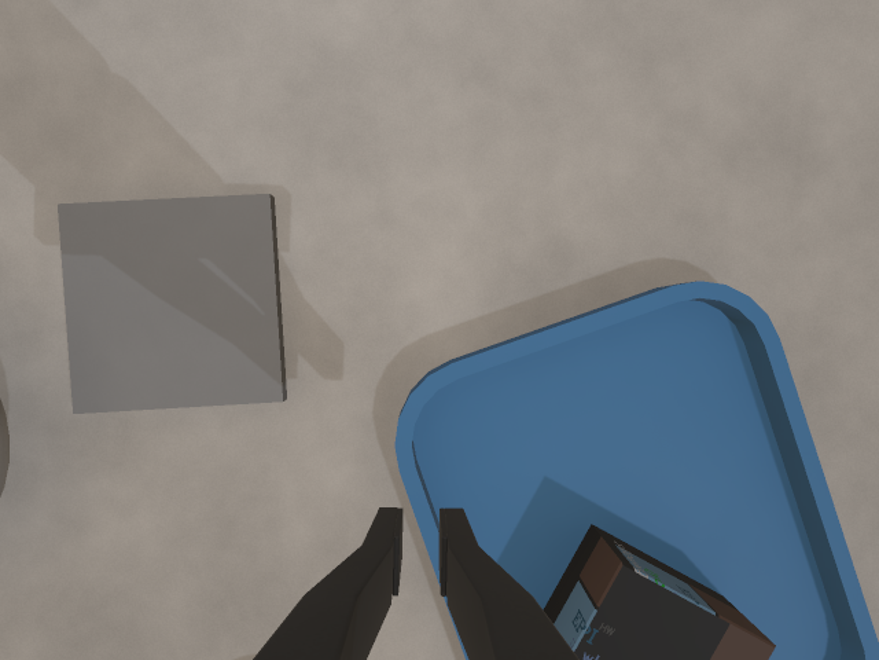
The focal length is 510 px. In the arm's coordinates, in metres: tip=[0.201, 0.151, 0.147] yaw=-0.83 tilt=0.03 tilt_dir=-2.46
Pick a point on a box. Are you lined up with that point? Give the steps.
Box: at (644, 609)
Where the gripper would land: (422, 466)
Offset right in the picture ≈ 0.085 m
Offset up in the picture ≈ -0.041 m
Picture right, in the arm's axes = (cos(yaw), sin(yaw)) = (cos(-0.83), sin(-0.83)) = (0.675, -0.738)
Picture up, in the arm's axes = (-sin(yaw), cos(yaw)) = (0.738, 0.675)
Move = offset right × picture right + offset up × picture up = 0.085 × (0.675, -0.738) + (-0.041) × (0.738, 0.675) = (0.027, -0.090) m
Goal = tip + move = (0.201, 0.151) + (0.027, -0.090) = (0.228, 0.061) m
Length of the move = √(0.027² + (-0.090)²) = 0.094 m
Lined up (within 0.02 m)? 0.094 ≥ 0.02, so no
